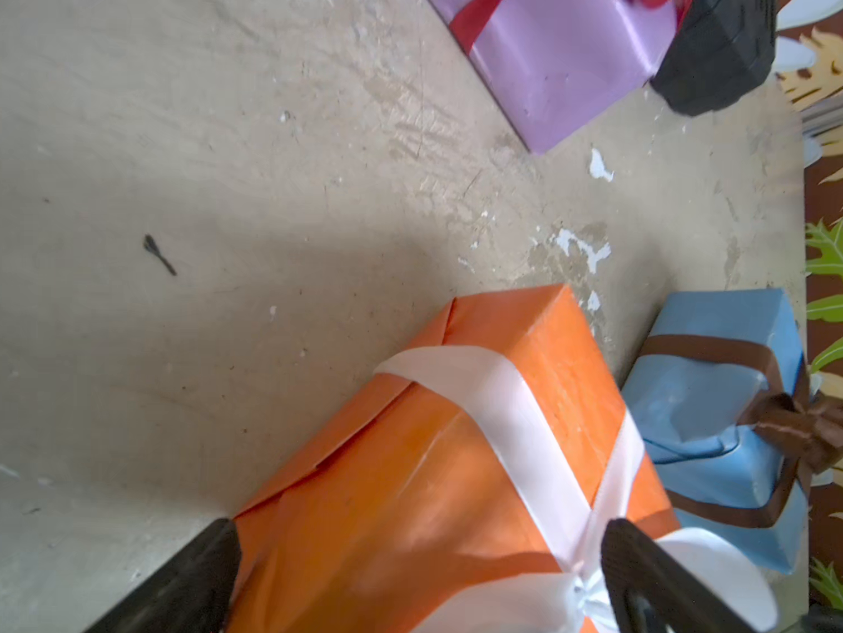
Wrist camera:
### What's the horizontal offset of the orange box at pixel (390, 518) from the tool tip in this view? Answer in mm.
Left by 9 millimetres.

### Give me the in-plane correction for aiming the gripper at the lilac box at pixel (560, 57).
A) left by 67 millimetres, up by 118 millimetres
B) right by 67 millimetres, up by 118 millimetres
C) right by 67 millimetres, down by 118 millimetres
D) left by 67 millimetres, down by 118 millimetres
B

### The light blue box at pixel (687, 397): nearer than 500 millimetres to the end effector's fingertips?
A) Yes
B) No
A

### How far should the fingers shift up or down, in the wrist frame, to be in line with the orange box at pixel (390, 518)? Answer in mm.
Up by 7 millimetres.

### distance from camera to the lilac box at pixel (560, 57)?
A) 187 millimetres
B) 88 millimetres
A

